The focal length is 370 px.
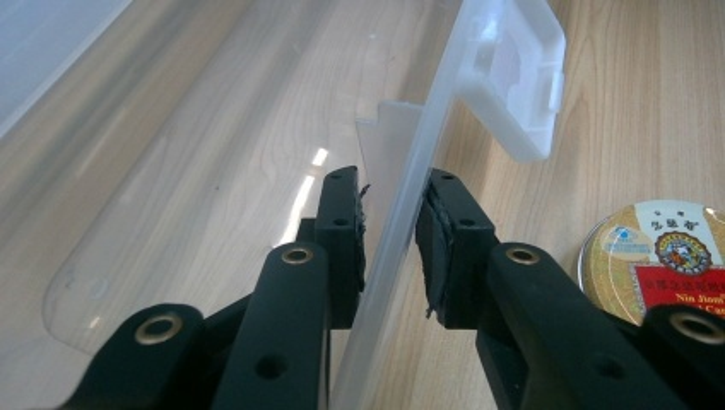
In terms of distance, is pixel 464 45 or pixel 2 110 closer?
pixel 464 45

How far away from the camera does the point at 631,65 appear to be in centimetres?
21.6

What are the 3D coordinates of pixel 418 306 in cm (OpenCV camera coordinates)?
(2.5, 4.5, 16.6)

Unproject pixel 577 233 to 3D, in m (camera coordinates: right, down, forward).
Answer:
(0.101, 0.013, 0.173)

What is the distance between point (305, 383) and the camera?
0.05m

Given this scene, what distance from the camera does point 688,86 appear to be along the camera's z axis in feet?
0.67

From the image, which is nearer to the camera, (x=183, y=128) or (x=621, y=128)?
(x=621, y=128)

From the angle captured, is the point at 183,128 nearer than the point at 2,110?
Yes

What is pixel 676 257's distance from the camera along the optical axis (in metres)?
0.14

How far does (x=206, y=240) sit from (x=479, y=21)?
161mm

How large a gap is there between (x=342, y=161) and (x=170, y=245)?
102mm

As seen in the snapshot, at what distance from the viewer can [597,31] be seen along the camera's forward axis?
0.23m

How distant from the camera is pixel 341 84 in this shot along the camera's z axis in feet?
0.77

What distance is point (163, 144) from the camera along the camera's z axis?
227 millimetres

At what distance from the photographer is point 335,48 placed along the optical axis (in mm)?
250

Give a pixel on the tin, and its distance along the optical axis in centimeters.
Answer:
[664, 257], 14.0 centimeters

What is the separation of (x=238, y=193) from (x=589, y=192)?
181mm

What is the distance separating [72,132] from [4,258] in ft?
0.28
